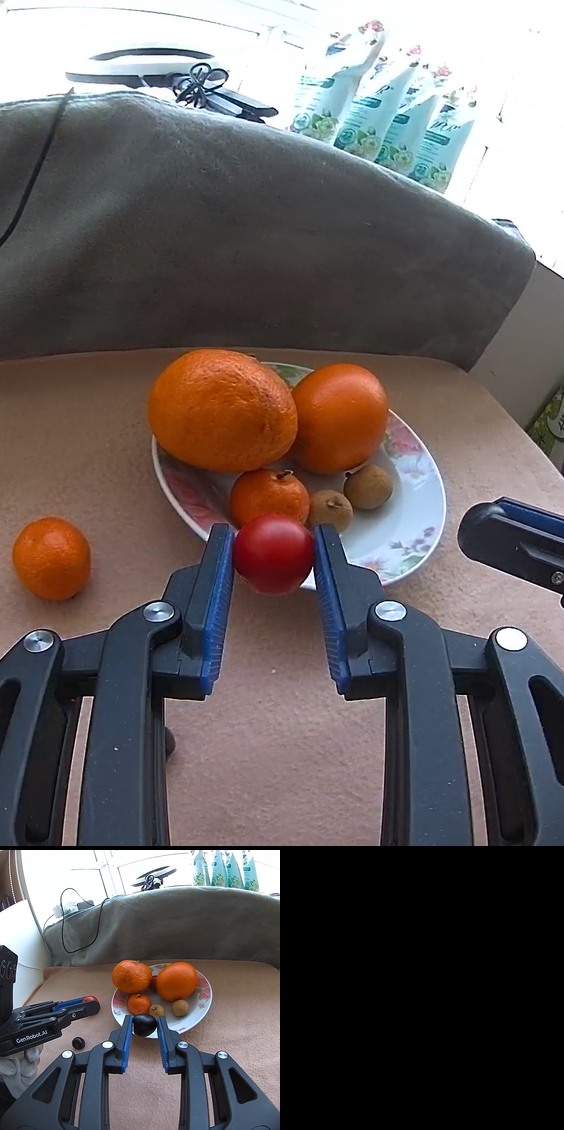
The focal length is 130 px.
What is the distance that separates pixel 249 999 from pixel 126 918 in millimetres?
310

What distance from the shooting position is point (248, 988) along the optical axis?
0.202 m

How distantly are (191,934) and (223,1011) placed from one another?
0.574 ft

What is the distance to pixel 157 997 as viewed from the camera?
251 millimetres

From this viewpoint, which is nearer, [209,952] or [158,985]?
[158,985]

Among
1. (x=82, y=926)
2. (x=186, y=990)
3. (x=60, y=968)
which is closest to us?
(x=186, y=990)

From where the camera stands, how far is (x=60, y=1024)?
0.108m

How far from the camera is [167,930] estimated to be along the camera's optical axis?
267 mm

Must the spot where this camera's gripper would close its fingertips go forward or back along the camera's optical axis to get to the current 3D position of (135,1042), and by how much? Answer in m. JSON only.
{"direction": "forward", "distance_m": 0.069}

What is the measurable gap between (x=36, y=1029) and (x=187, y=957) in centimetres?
32.3

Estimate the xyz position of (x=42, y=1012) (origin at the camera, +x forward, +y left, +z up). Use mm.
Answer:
(150, 139, -33)

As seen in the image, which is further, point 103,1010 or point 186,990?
point 103,1010

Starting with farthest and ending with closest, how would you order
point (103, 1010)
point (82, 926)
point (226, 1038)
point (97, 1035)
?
point (82, 926) > point (103, 1010) > point (97, 1035) > point (226, 1038)

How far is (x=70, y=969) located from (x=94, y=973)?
0.143 metres

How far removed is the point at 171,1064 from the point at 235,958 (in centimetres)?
31.1

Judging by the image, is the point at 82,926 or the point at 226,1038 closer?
the point at 226,1038

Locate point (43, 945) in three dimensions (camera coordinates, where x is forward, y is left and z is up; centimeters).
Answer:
(44.9, 42.7, 19.2)

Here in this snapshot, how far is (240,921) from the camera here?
19.1 centimetres

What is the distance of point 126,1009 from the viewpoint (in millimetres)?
235

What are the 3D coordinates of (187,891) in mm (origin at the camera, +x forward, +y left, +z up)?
(198, -94, 195)

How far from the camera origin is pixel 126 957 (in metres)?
0.346

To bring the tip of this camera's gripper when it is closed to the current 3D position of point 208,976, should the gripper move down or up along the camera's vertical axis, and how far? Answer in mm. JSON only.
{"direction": "up", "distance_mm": 61}

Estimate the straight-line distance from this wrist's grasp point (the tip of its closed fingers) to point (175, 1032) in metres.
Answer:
0.042

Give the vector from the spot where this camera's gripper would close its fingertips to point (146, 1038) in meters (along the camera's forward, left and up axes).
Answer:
(0.070, -0.006, -0.044)

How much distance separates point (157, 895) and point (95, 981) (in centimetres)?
27.5

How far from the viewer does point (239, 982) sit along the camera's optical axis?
0.221 m

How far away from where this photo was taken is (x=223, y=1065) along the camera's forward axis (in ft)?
0.178
